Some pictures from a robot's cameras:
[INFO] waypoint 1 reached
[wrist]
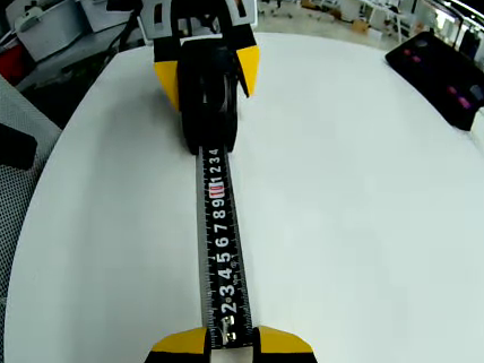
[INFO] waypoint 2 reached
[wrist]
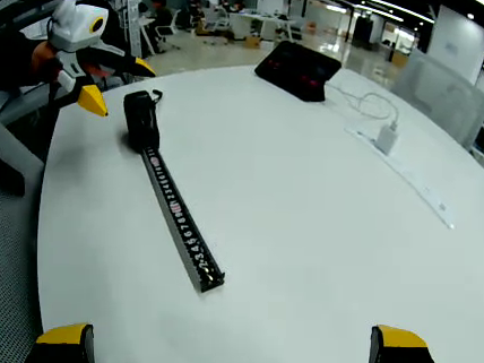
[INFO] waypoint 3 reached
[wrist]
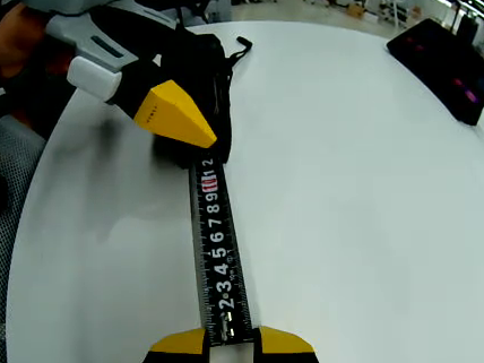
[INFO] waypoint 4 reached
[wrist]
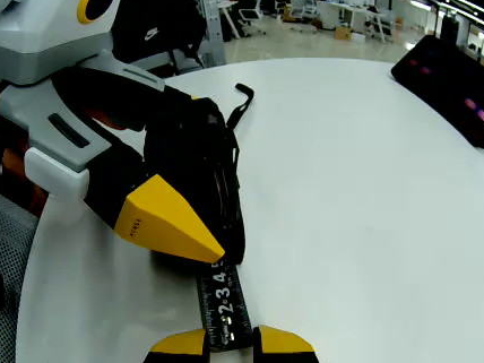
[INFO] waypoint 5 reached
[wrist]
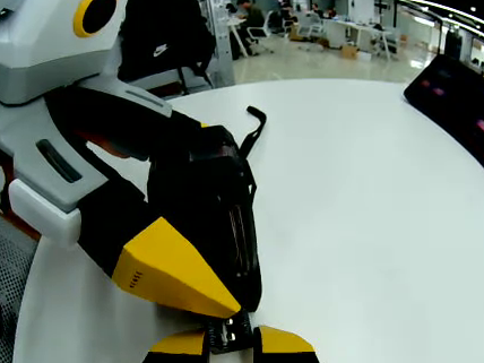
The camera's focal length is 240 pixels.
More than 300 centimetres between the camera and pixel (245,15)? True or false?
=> True
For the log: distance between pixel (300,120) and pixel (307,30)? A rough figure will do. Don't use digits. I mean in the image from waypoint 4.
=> Four hundred seven centimetres
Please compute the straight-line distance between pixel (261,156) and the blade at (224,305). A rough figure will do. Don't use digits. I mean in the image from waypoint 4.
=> Fifteen centimetres
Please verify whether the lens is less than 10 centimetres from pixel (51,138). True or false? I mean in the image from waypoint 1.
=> False
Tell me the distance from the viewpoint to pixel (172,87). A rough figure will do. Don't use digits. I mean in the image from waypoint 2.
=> Fifty-three centimetres
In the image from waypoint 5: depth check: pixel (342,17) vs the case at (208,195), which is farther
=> Pixel (342,17)
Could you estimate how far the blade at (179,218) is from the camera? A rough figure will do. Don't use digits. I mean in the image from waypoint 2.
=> Twenty-five centimetres
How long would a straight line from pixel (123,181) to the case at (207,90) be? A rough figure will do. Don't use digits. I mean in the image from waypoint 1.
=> Ten centimetres
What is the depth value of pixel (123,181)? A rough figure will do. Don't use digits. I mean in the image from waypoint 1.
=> Nineteen centimetres
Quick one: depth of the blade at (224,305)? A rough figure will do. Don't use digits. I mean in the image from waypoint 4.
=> Eleven centimetres
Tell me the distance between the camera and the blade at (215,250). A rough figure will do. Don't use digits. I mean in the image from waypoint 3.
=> Twelve centimetres
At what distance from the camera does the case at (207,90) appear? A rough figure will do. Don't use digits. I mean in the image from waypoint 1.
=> Eighteen centimetres
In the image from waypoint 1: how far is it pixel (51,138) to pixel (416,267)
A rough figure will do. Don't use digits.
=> Forty-one centimetres
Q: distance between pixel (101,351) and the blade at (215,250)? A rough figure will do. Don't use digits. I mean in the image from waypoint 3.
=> Eleven centimetres
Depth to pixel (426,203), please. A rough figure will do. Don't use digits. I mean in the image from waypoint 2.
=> Thirty-two centimetres
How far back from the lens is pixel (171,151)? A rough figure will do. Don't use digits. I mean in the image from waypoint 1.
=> Twenty-one centimetres
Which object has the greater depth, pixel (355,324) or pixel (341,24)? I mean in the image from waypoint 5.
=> Pixel (341,24)
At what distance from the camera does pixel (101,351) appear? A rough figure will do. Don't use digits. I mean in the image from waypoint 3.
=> Ten centimetres
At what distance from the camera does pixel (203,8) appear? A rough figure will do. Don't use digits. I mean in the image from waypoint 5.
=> Seventy-eight centimetres
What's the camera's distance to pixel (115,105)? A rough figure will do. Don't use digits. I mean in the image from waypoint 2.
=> Forty-seven centimetres
